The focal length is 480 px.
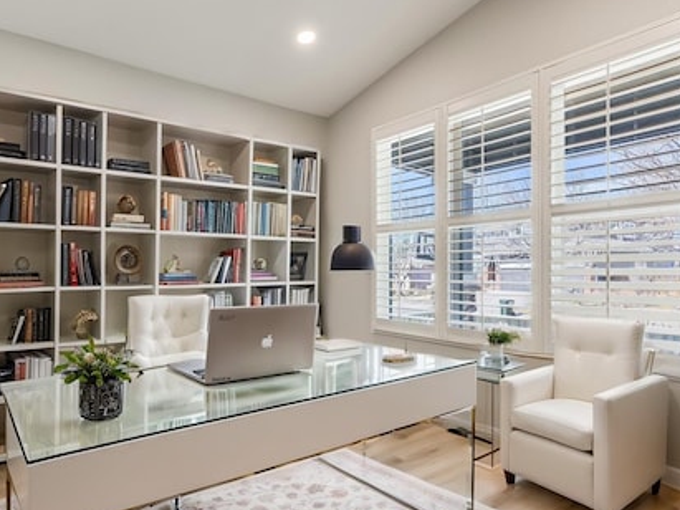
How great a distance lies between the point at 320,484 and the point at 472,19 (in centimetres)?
324

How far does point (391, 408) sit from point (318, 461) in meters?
1.27

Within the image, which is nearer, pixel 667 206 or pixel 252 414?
pixel 252 414

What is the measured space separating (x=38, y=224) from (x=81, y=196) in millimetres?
308

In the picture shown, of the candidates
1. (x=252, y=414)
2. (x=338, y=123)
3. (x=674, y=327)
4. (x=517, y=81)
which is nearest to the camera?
(x=252, y=414)

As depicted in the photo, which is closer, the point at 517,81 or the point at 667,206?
the point at 667,206

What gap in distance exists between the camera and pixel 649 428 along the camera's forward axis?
2421mm

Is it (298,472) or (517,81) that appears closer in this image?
(298,472)

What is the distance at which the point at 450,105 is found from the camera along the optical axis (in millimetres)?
3598

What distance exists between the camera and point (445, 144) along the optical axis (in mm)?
3626

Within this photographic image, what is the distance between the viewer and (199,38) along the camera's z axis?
325cm

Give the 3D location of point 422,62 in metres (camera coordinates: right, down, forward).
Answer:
(0.63, -1.50, 3.82)

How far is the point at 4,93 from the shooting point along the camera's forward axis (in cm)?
267

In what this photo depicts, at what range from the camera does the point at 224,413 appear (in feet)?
4.62

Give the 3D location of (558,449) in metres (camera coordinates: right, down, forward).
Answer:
(1.07, 0.96, 2.40)

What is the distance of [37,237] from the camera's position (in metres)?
3.05

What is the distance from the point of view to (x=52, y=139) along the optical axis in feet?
9.38

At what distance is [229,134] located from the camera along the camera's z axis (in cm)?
366

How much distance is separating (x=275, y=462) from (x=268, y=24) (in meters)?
2.79

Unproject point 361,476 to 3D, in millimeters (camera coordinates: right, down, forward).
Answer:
(116, 1244, 2689)

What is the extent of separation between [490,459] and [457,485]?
1.56 feet

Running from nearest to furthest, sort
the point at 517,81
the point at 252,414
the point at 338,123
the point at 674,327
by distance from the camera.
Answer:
the point at 252,414 → the point at 674,327 → the point at 517,81 → the point at 338,123

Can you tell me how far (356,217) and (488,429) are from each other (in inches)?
78.1
